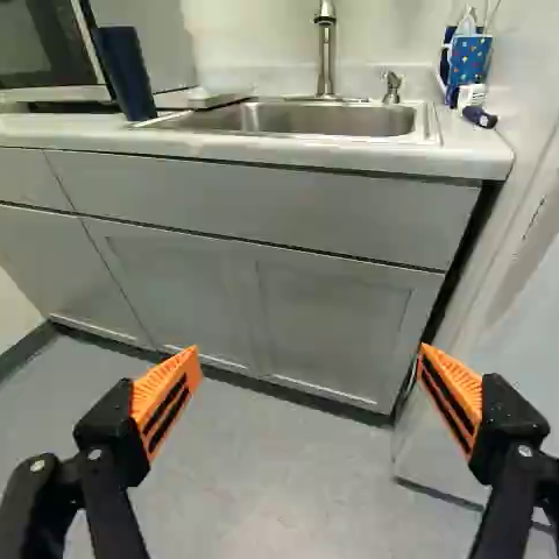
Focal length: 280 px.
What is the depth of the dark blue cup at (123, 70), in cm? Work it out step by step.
True span: about 8.4 cm
Endpoints: (105, 75), (145, 65)
Apparent span = sqrt((145 - 105)^2 + (75 - 65)^2) = 41 px
Depth = focal length * true span / apparent span = 280 * 8.4 / 41 = 57.4 cm
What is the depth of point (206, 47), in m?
0.909
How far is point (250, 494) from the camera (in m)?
0.728
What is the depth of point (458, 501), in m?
0.702
